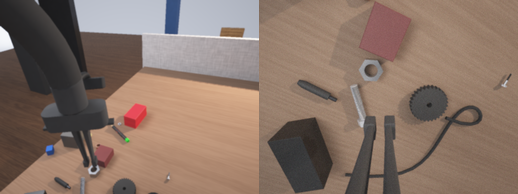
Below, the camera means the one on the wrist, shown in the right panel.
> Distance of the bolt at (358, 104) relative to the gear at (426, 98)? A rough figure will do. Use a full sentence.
The vector from the gear at (426, 98) to the bolt at (358, 104) has a length of 4 inches.
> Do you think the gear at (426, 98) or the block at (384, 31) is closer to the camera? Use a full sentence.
For the gear at (426, 98) versus the block at (384, 31), closer to the camera is the block.
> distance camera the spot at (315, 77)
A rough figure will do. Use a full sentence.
The image puts the spot at (315, 77) at a depth of 8 inches.
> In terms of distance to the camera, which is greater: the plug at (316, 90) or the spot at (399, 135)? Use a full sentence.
Between the plug at (316, 90) and the spot at (399, 135), the one lying at greater depth is the spot at (399, 135).
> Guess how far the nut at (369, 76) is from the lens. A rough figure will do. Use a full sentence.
In this image, the depth of the nut at (369, 76) is roughly 8 inches.
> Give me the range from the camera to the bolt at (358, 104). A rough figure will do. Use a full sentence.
From the viewpoint of this photo, the bolt at (358, 104) is 9 inches away.
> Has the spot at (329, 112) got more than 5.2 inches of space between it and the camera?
yes
